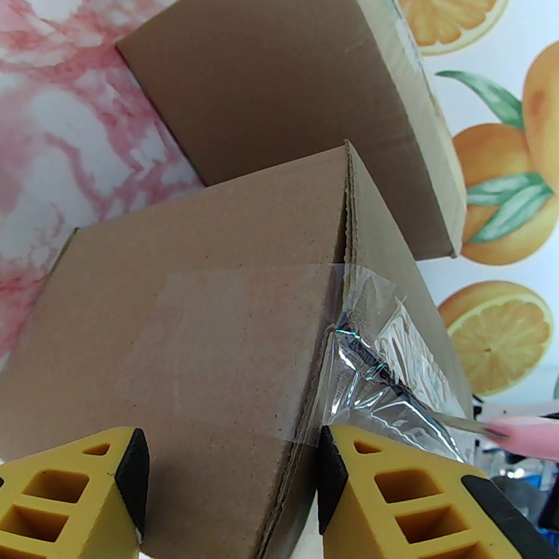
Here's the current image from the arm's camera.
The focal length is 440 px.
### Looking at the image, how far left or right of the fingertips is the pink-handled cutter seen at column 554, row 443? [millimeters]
right by 93 mm

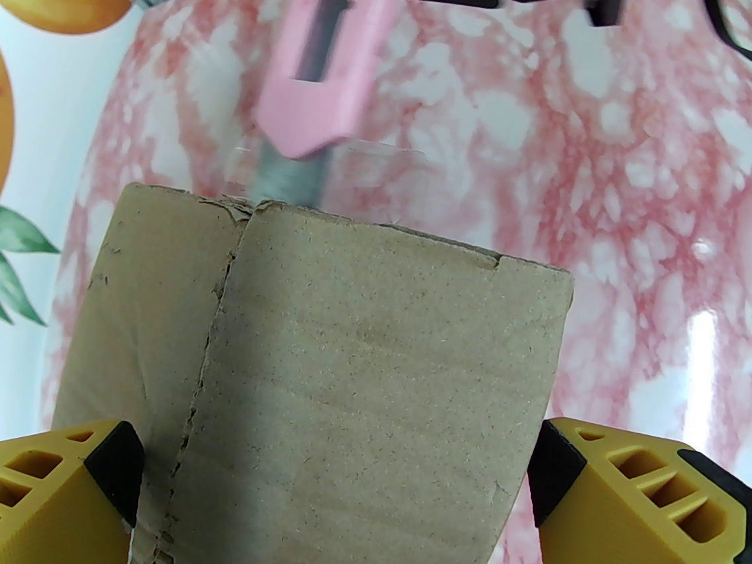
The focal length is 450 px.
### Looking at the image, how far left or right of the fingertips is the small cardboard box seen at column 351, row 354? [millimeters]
right by 9 mm

